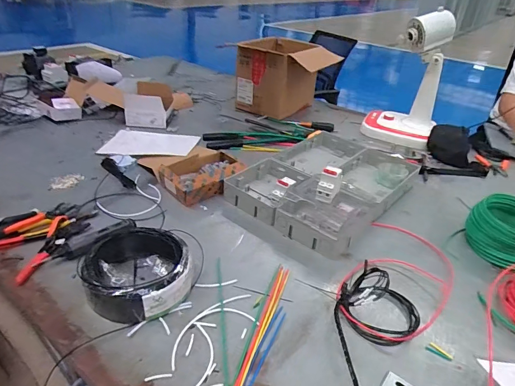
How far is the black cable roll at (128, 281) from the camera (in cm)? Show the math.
Opposite edges: (77, 272), (193, 272)
Actual span ≈ 22.0 cm
Span in pixels = 193 − 77 = 116 px
Focal length ≈ 370 px
Depth = focal length × actual span ÷ span in pixels = 370 × 22.0 ÷ 116 = 70.2 cm
